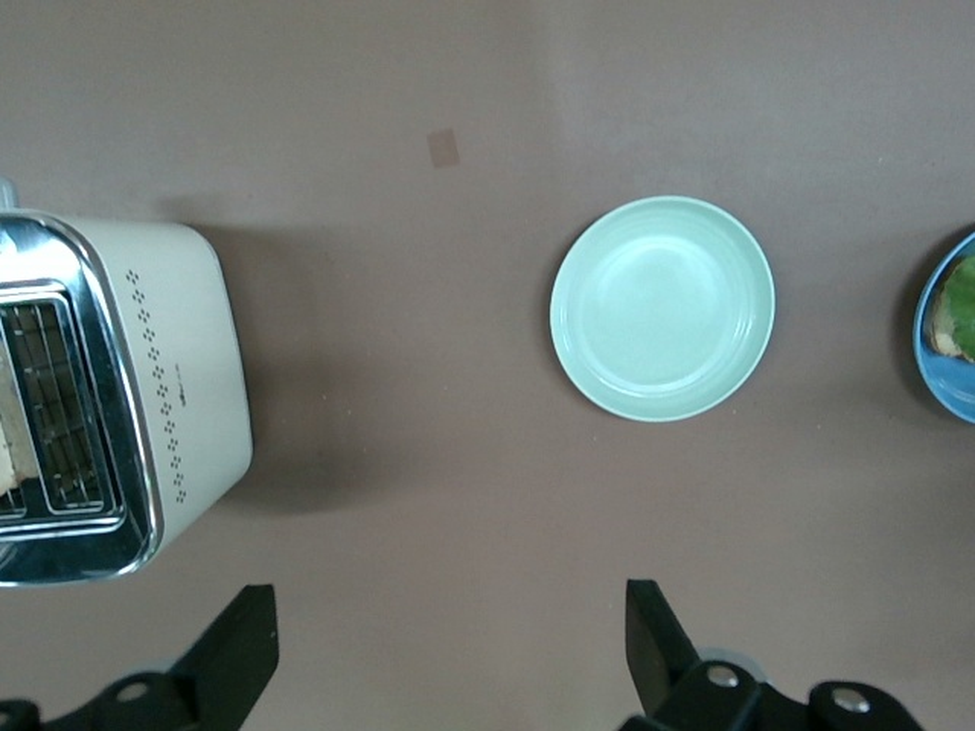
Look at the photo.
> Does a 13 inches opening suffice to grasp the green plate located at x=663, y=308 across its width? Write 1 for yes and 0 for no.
1
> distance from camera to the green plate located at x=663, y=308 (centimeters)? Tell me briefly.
The green plate located at x=663, y=308 sits 53.8 centimeters from the camera.
